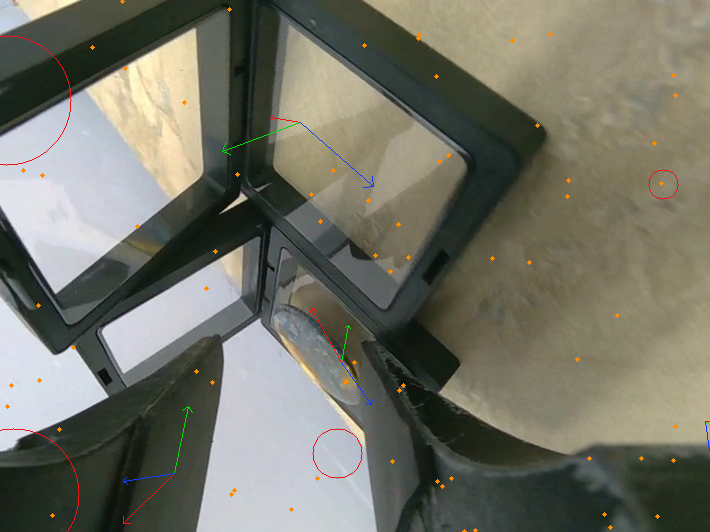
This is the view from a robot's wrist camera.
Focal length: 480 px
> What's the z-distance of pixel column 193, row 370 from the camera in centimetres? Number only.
10.9
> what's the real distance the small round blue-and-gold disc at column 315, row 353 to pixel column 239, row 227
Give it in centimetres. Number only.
5.2
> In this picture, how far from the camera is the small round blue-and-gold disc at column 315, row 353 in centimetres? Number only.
16.6
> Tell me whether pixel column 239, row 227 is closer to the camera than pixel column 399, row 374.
No
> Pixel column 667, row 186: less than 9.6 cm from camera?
Yes
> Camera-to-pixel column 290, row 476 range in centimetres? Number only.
23.1
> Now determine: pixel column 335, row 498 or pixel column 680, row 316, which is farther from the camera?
pixel column 335, row 498
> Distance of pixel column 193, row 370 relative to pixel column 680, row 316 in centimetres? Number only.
9.7
